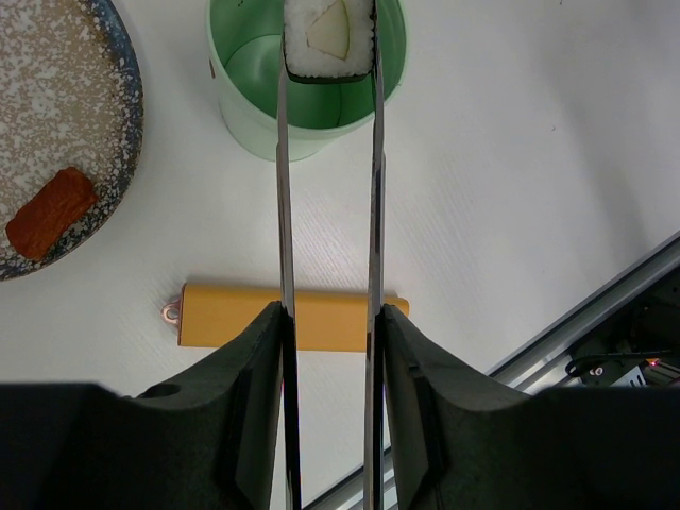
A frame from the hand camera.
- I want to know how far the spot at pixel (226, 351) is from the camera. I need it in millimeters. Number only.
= 97
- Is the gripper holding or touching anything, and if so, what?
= It is holding a sushi-like piece of white rice with a dark wrapping and a pale yellowish patch.
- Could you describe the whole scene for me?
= A gripper with two long, thin metal fingers reaches over a white surface, with a sushi-like piece of white rice in a dark wrapping at its tips, above a green container. To the left is a speckled plate with a dark rim and a reddish-brown piece on it, and an orange-yellow bar-shaped object with a small loop at one end lies beneath the fingers. At the lower right, past a metallic edge, there is a dark area with some cables or electronics.
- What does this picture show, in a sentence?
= It shows a two-fingered gripper holding a sushi-like piece over a green container on a white surface, with a speckled plate and an orange-yellow bar-shaped object nearby.
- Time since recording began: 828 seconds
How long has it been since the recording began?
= It has been 828 seconds since the recording began.
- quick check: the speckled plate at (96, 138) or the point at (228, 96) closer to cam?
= point at (228, 96)
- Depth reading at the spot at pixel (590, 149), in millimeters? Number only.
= 438
